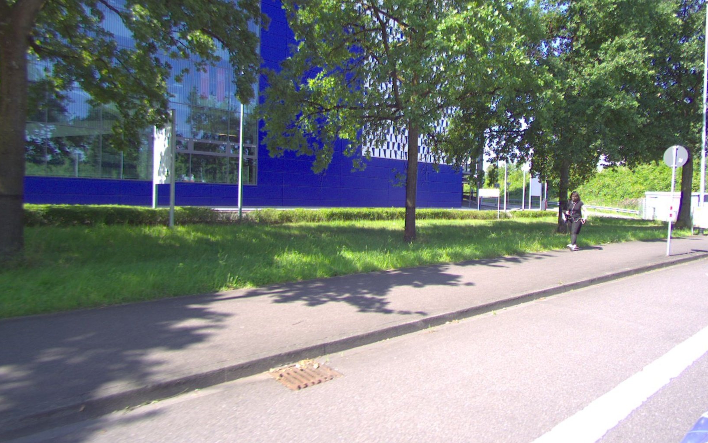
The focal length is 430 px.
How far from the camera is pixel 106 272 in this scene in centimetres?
694

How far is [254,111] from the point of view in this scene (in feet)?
41.1

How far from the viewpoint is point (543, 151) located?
22589mm

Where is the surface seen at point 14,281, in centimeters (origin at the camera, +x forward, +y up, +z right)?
(625, -79, -473)

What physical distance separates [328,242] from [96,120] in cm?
2143

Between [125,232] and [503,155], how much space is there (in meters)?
17.9

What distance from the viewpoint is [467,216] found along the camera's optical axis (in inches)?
1048

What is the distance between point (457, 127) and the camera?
1927 centimetres

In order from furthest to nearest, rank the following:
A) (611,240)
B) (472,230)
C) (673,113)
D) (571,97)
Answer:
(673,113) → (472,230) → (571,97) → (611,240)

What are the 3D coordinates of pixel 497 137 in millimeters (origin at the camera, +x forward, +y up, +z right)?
(20034, 3839, 6785)

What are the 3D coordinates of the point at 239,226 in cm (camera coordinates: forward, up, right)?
(1620, -17, -422)

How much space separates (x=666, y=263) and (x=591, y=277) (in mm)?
3985

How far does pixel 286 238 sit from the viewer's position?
1379cm

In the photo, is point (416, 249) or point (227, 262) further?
point (416, 249)

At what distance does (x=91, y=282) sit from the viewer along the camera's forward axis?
5848mm

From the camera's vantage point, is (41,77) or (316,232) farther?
(316,232)

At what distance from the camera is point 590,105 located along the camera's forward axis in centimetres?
1523

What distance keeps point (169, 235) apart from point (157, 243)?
1.31 metres

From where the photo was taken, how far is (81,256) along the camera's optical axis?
9.65 metres

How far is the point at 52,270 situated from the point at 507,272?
7.89 metres

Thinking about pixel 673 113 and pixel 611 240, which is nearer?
pixel 611 240

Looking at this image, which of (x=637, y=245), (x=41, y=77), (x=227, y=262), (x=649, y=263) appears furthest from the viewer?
(x=637, y=245)

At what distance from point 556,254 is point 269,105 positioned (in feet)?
29.8
